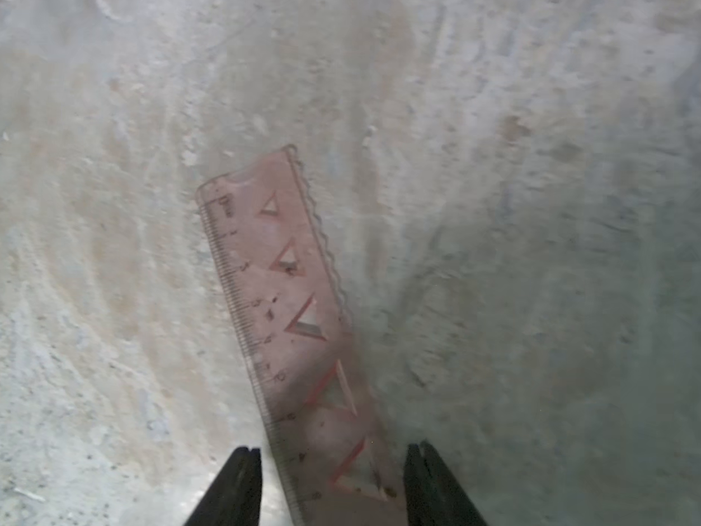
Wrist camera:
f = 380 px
Approach-axis distance from fingertips to the triangle located at <306, 324>, please.
Answer:
24 mm
Work out how much the end effector should move sideways and vertically to point at the pinkish stencil ruler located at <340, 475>.
Answer:
4 mm right, 9 mm down
How far do I shift left or right to line up with the triangle located at <306, 324>?
Answer:
6 mm left
in gripper frame, up/down to the triangle located at <306, 324>?
Answer:
23 mm up
